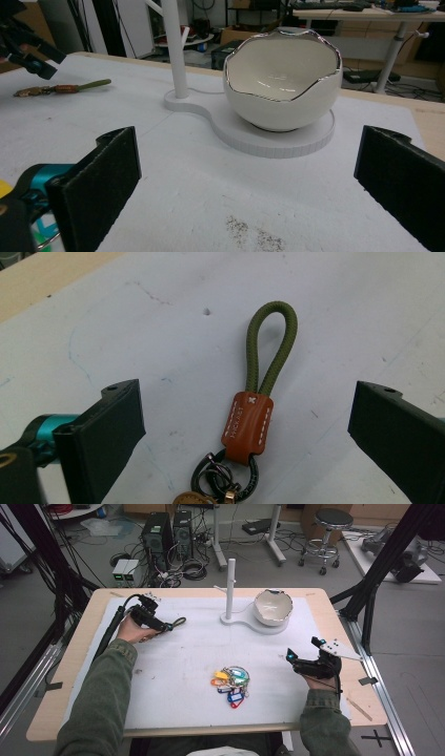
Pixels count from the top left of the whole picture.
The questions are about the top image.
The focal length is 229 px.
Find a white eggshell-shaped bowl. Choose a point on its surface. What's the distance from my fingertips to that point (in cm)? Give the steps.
Where the fingertips would meet: pixel (240, 139), depth ≈ 11.2 cm
White eggshell-shaped bowl: pixel (283, 83), depth ≈ 31.3 cm
Ahead = object depth - fingertip depth = 31.3 - 11.2 = 20.1 cm
Right of the fingertips ≈ 7.6 cm
Down from the fingertips ≈ -6.4 cm
Total distance = √(ahead² + right² + down²) = √(20.1² + 7.6² + (-6.4)²) = 22.4 cm
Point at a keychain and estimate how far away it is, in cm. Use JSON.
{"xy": [63, 88], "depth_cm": 41.3}
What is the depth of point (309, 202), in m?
0.208
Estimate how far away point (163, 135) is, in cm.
30.1
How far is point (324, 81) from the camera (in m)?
0.221
